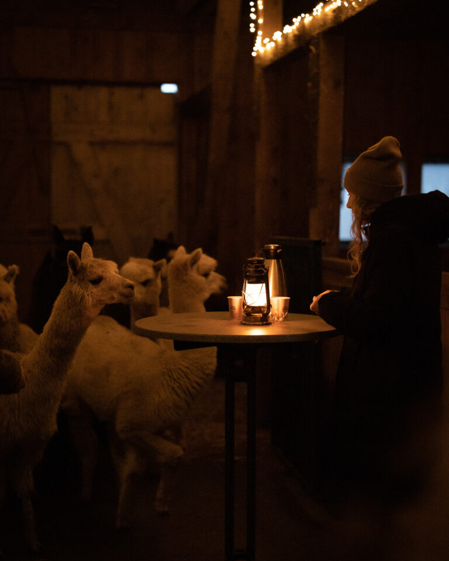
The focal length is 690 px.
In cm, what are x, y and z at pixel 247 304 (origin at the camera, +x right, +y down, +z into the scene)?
(11, 11, 325)

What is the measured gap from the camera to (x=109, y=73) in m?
9.49

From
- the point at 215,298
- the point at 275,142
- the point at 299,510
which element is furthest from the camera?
the point at 215,298

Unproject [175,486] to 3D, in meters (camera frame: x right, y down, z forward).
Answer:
(-0.34, 1.42, 4.77)

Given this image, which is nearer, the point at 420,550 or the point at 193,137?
the point at 420,550

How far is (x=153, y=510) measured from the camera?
4.41 metres

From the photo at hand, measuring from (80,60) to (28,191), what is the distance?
191 centimetres

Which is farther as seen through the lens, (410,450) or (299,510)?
(299,510)

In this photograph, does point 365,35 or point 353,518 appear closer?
point 353,518

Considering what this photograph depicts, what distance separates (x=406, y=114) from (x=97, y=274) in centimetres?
591

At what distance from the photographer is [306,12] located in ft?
16.2

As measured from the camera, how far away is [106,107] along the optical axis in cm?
970

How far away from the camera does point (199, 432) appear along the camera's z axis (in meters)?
5.92

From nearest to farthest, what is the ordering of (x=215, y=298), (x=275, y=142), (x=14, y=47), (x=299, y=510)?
1. (x=299, y=510)
2. (x=275, y=142)
3. (x=215, y=298)
4. (x=14, y=47)

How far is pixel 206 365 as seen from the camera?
4.27m

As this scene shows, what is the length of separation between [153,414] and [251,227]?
15.5 feet

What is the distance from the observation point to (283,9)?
18.2ft

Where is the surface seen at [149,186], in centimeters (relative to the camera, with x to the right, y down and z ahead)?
(-107, -135, 991)

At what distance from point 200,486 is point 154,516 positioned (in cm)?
54

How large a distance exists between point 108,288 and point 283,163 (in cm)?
280

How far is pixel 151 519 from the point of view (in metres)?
4.27

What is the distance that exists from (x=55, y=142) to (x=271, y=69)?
15.4ft

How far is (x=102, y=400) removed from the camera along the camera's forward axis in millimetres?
4293
